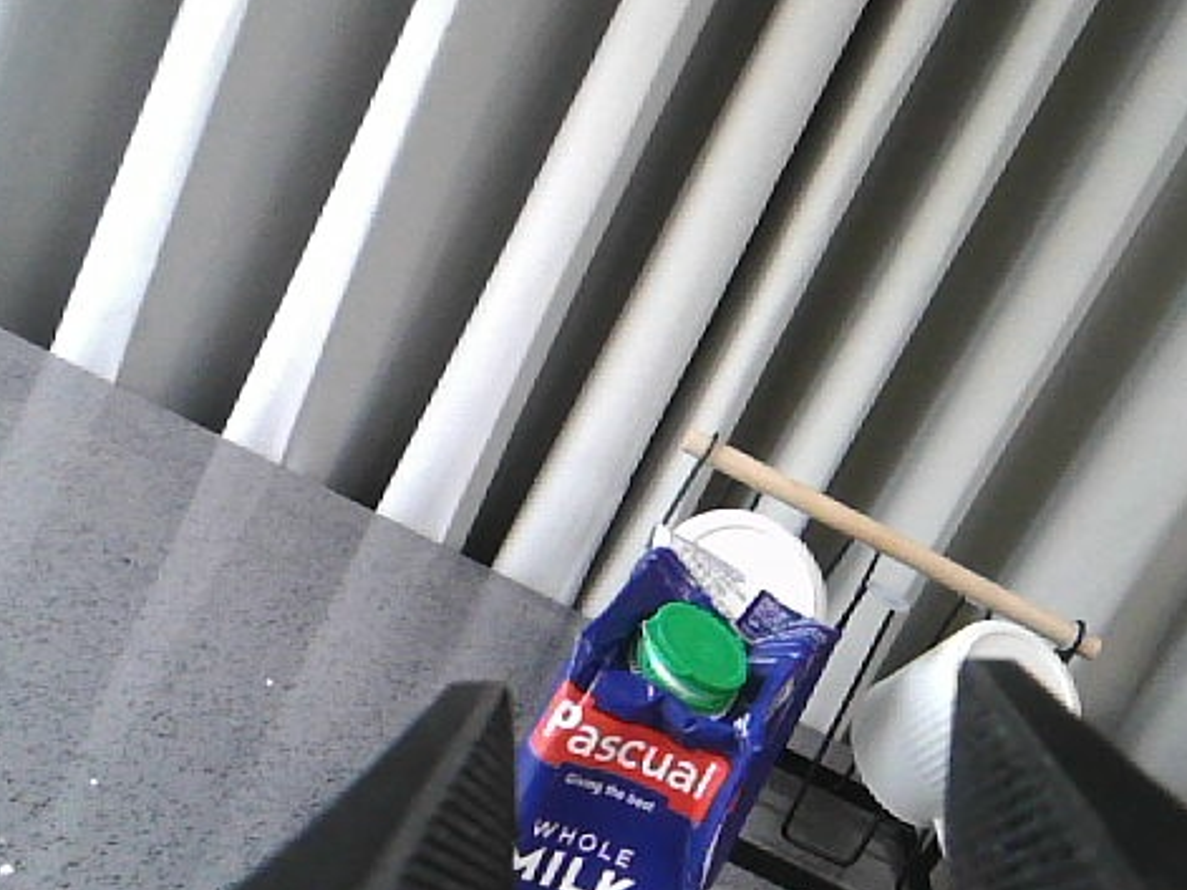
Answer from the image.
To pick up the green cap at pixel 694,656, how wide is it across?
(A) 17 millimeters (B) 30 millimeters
(B)
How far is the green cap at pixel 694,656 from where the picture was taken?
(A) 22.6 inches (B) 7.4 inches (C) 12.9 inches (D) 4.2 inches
(C)
